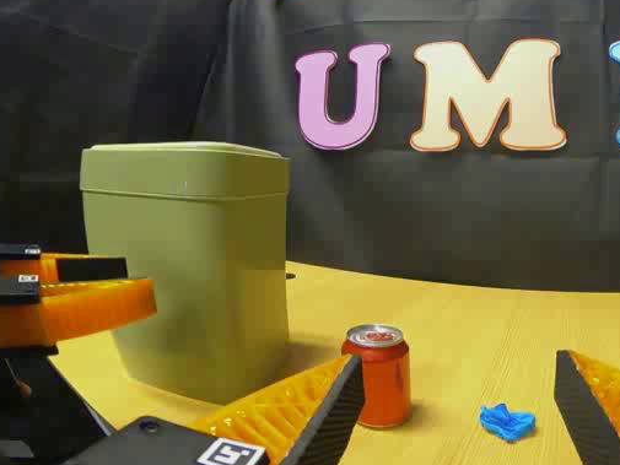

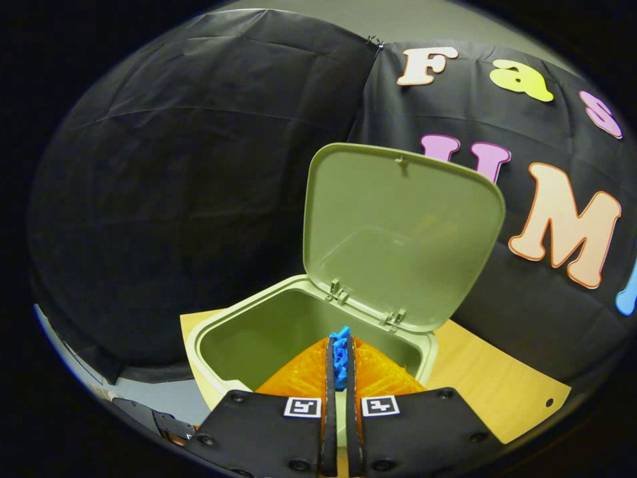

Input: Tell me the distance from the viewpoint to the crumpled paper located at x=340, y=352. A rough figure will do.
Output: 112 mm
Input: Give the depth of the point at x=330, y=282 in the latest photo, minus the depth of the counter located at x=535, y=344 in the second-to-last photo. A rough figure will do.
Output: -250 mm
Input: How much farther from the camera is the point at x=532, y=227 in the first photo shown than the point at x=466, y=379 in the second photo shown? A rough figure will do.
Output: 433 mm
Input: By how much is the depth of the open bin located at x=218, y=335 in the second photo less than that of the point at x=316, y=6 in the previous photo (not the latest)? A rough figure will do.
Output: 905 mm
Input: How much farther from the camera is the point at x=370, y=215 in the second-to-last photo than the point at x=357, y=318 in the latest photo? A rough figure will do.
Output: 804 mm
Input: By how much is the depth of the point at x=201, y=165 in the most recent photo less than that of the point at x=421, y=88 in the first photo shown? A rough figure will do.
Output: 266 mm
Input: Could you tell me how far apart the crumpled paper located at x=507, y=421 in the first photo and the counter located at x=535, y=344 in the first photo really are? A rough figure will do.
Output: 239 mm
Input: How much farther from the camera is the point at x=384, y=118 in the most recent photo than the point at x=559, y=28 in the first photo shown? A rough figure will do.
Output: 135 mm
